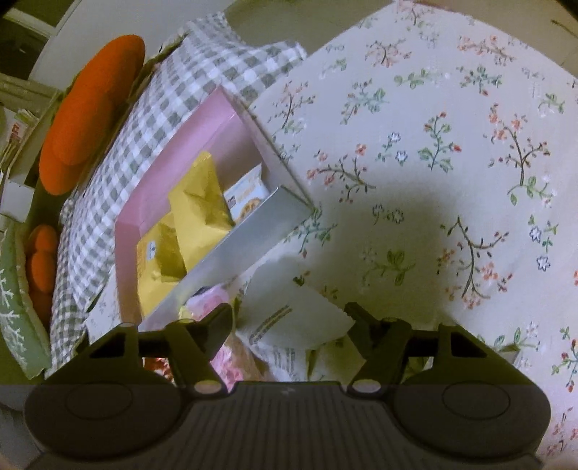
### Looking at this photo, is the white printed packet at [289, 318] or pixel [199, 445] farther from where the picture was taken? If it isn't there, say not visible.
The white printed packet at [289, 318]

### depth from camera for pixel [202, 47]
(in centimeters) Roughly is fine.
31 cm

